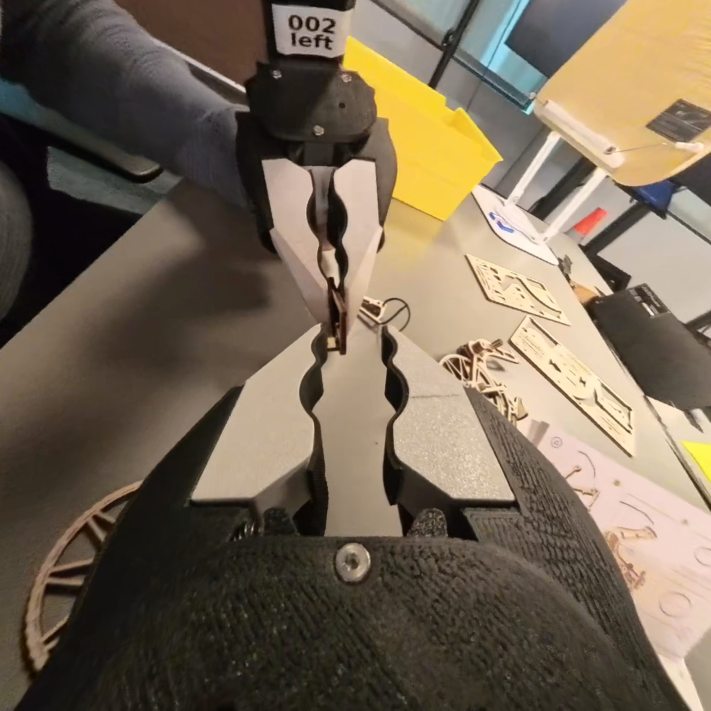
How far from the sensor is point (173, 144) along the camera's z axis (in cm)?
24.5

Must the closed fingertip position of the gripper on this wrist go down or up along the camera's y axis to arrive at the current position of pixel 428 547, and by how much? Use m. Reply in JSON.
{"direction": "down", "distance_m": 0.047}

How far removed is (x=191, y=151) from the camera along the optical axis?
24.4 cm

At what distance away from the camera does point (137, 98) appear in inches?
9.20

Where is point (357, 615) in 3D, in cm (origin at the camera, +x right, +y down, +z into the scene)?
(0.0, 3.9, 4.4)

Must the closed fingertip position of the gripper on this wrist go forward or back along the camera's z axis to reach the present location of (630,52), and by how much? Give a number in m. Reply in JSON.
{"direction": "forward", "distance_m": 0.313}

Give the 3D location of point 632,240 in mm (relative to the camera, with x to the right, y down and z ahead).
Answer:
(2795, -1157, 3012)

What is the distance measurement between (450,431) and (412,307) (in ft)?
0.74

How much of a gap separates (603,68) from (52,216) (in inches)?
31.34

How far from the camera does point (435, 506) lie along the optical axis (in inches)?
2.56

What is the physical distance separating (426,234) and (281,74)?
0.891 feet

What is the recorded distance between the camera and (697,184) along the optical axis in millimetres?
1297

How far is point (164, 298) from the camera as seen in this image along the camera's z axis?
0.599ft

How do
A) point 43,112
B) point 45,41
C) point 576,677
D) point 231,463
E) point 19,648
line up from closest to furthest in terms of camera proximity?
point 576,677 < point 231,463 < point 19,648 < point 45,41 < point 43,112

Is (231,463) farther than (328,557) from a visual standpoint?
Yes

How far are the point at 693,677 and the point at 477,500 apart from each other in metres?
0.28

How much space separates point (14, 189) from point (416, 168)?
39.1 centimetres

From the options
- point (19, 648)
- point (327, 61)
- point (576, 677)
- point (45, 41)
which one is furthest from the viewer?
point (45, 41)

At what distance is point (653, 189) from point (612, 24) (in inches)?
45.27

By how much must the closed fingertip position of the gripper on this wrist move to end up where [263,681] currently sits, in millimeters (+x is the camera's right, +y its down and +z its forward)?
(-12, 56, -115)

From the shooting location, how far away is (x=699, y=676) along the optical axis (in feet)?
0.62

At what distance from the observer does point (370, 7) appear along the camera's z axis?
77.57 inches

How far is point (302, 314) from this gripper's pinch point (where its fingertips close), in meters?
0.08

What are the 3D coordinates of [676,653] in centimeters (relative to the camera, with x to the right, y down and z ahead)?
(20.4, 19.0, 19.0)

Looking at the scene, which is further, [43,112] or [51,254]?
[43,112]

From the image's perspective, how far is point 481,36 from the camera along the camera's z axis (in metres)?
2.08

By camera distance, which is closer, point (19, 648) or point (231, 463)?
point (231, 463)
